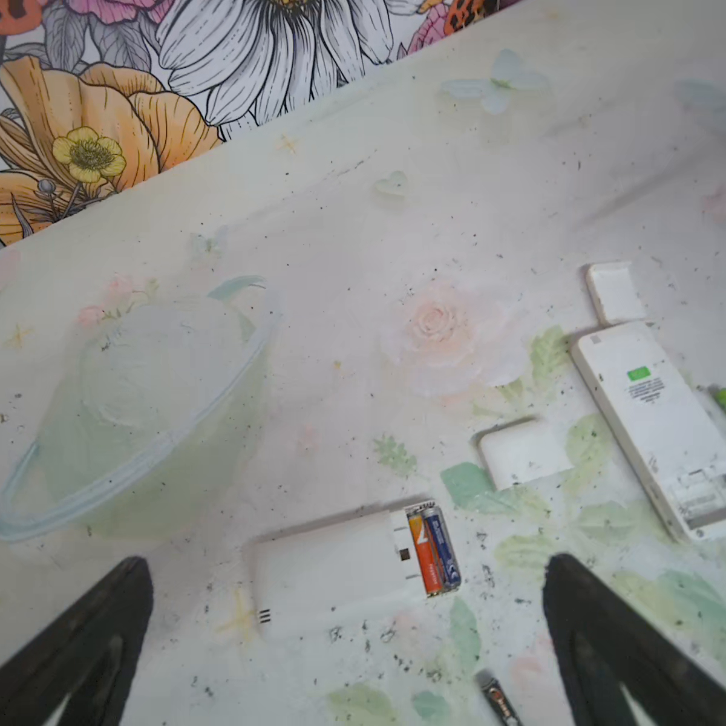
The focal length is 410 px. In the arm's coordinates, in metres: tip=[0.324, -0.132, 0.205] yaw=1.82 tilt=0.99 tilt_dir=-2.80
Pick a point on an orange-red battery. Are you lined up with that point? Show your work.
Orange-red battery: at (425, 553)
Going straight down, the gripper lands at: (384, 592)
Error right in the image ≈ 0.026 m
Error up in the image ≈ 0.019 m
Image right, in the arm's axes = (cos(yaw), sin(yaw)) = (cos(1.82), sin(1.82)) = (-0.247, 0.969)
Image up, in the arm's axes = (-sin(yaw), cos(yaw)) = (-0.969, -0.247)
Move = error right * image right + error up * image up = 0.026 * (-0.247, 0.969) + 0.019 * (-0.969, -0.247) = (-0.025, 0.021) m
Target = tip + move = (0.324, -0.132) + (-0.025, 0.021) = (0.299, -0.111) m
Length of the move = sqrt((-0.025)^2 + 0.021^2) = 0.033 m
Lined up (within 0.02 m)? 0.033 >= 0.02, so no
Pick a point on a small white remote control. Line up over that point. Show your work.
Small white remote control: at (330, 569)
Going straight down, the gripper lands at: (384, 592)
Error right in the image ≈ -0.035 m
Error up in the image ≈ 0.013 m
Image right, in the arm's axes = (cos(yaw), sin(yaw)) = (cos(1.82), sin(1.82)) = (-0.247, 0.969)
Image up, in the arm's axes = (-sin(yaw), cos(yaw)) = (-0.969, -0.247)
Move = error right * image right + error up * image up = -0.035 * (-0.247, 0.969) + 0.013 * (-0.969, -0.247) = (-0.004, -0.037) m
Target = tip + move = (0.324, -0.132) + (-0.004, -0.037) = (0.320, -0.169) m
Length of the move = sqrt((-0.004)^2 + (-0.037)^2) = 0.037 m
Lined up before moving (within 0.02 m)? 0.037 >= 0.02, so no
